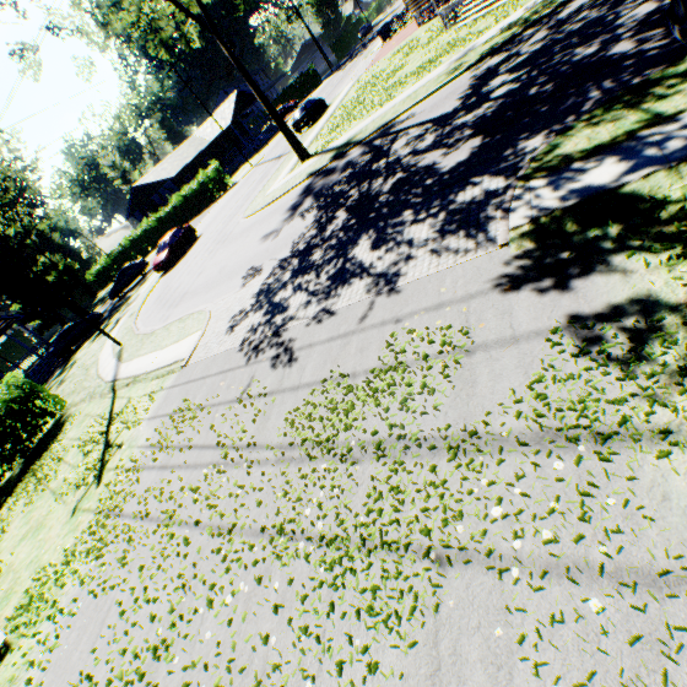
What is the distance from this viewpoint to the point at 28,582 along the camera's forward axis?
8.98 meters

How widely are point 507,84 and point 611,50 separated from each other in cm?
306

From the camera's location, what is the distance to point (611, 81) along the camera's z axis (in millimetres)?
8037

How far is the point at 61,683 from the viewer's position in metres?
5.94

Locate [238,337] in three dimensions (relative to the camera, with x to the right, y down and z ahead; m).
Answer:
(-3.01, -0.15, 11.17)

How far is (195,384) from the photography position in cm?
1085

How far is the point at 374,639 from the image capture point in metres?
3.65

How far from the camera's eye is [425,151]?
12.0 meters

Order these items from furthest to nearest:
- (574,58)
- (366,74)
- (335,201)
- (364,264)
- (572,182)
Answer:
1. (366,74)
2. (335,201)
3. (574,58)
4. (364,264)
5. (572,182)

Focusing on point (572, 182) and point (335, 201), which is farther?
point (335, 201)

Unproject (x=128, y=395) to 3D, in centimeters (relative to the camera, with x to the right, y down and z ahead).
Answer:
(-788, 192, 1417)

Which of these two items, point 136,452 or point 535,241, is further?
point 136,452

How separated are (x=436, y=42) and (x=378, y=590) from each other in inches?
1134

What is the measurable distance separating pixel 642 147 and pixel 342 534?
697 cm

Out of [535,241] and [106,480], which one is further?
[106,480]

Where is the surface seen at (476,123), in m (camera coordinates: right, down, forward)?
(3.63, -6.02, 10.96)

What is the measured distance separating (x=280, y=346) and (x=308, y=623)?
592 centimetres

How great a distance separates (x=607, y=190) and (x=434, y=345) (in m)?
3.32

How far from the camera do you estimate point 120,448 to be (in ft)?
36.4

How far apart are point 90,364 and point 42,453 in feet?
24.9

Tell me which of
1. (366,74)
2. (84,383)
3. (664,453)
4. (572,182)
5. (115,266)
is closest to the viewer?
(664,453)

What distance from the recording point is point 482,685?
302cm

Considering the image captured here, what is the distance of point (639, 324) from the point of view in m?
4.25
